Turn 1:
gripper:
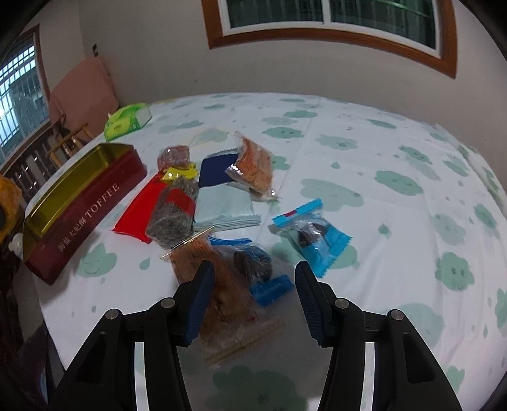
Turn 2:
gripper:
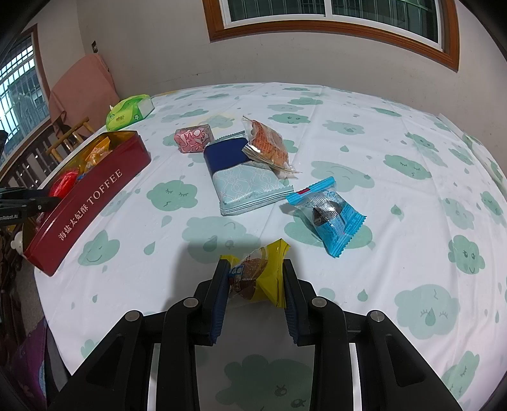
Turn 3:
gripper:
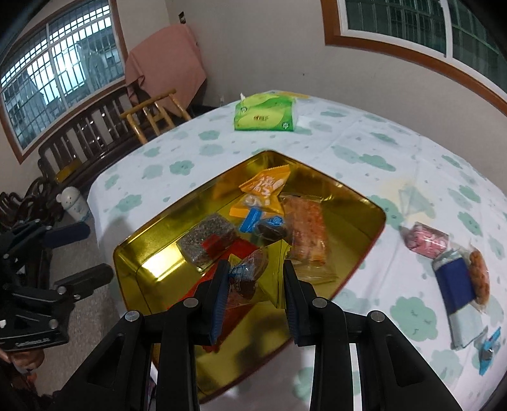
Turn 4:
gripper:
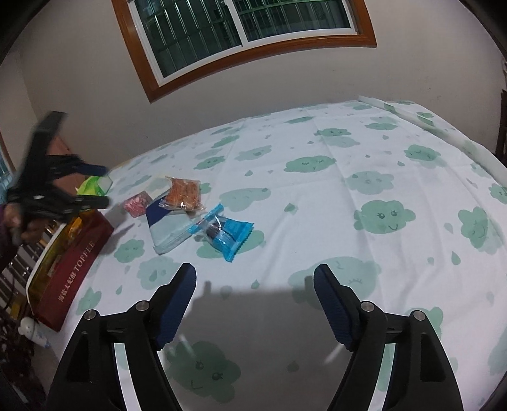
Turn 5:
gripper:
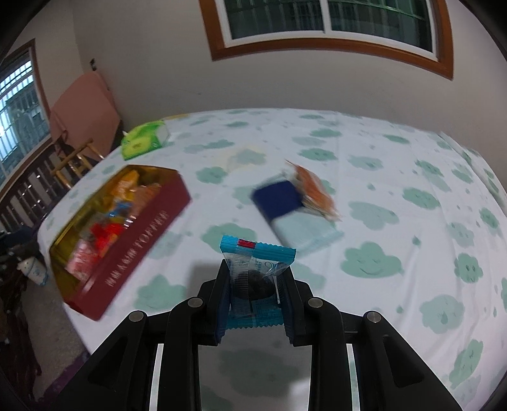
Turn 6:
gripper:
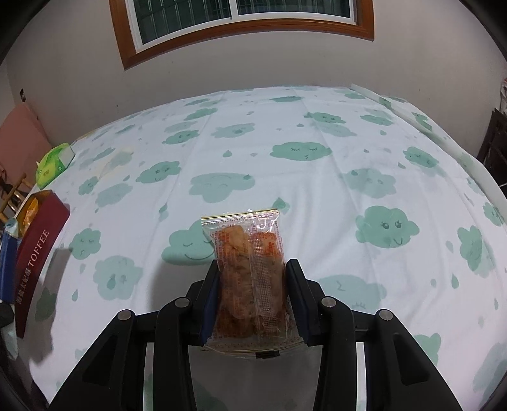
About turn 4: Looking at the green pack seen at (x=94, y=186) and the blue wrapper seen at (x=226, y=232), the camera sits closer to the blue wrapper.
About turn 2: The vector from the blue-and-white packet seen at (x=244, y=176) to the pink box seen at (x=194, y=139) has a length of 10.6 cm.
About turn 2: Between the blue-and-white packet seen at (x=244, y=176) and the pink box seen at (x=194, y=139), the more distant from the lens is the pink box.
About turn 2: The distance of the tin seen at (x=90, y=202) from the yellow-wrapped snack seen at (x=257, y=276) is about 22.7 cm.
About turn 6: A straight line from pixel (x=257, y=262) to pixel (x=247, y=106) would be 33.7 cm long.
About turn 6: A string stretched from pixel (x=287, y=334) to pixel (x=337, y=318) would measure 4.0 cm.
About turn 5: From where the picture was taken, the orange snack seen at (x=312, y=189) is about 21.3 cm away.
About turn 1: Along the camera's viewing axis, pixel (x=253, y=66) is 103.7 cm out.
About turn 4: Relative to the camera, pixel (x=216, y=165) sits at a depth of 35.3 cm.
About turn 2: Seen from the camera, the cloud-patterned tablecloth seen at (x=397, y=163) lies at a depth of 19.4 cm.
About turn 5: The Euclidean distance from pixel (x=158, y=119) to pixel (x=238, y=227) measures 195.0 cm.
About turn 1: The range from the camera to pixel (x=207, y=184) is 20.2 cm.
